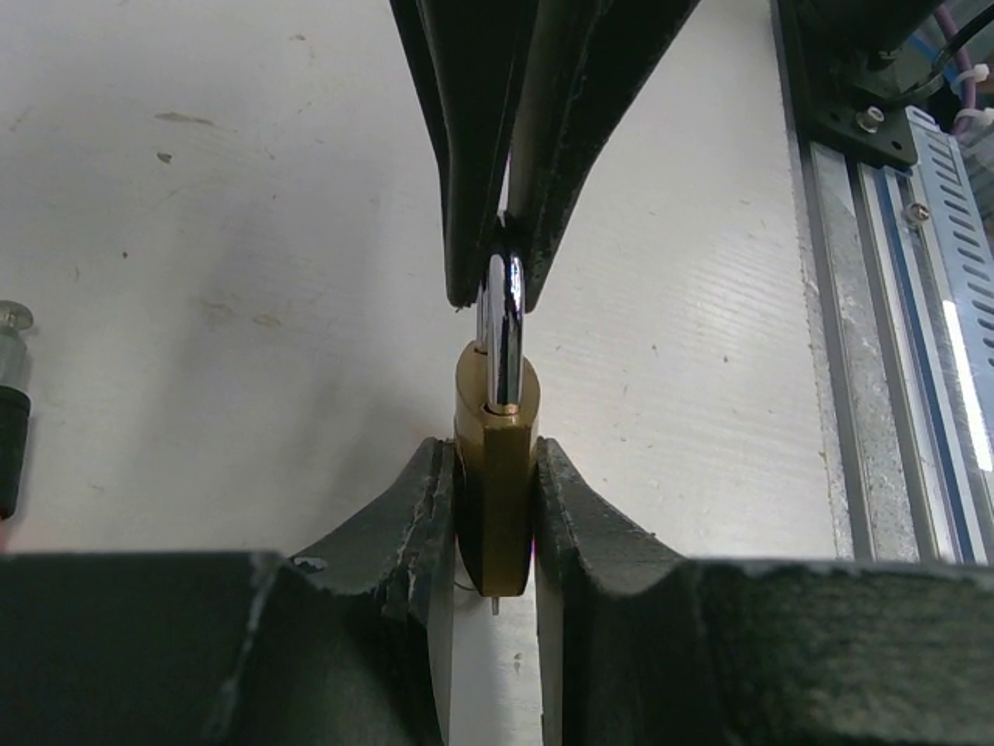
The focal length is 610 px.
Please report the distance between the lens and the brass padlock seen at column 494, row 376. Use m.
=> ~0.115 m
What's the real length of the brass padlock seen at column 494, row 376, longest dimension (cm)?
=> ~6.9 cm
